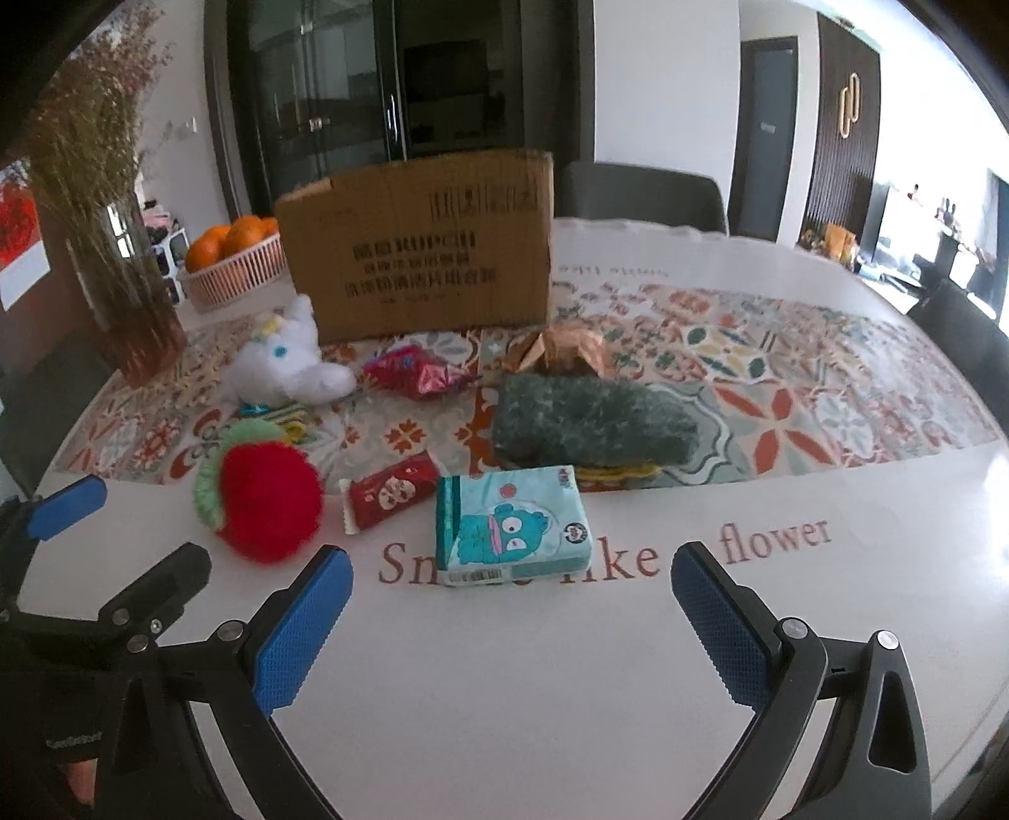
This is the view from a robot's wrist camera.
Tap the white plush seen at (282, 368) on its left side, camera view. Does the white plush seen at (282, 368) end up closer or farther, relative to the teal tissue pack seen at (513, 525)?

closer

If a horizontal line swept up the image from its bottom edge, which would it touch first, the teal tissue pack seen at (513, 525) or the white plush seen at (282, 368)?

the teal tissue pack

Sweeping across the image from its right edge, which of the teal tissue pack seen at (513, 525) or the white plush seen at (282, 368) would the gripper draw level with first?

the teal tissue pack

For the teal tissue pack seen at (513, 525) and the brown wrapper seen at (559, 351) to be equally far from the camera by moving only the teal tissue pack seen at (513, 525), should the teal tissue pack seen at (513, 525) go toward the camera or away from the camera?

away from the camera

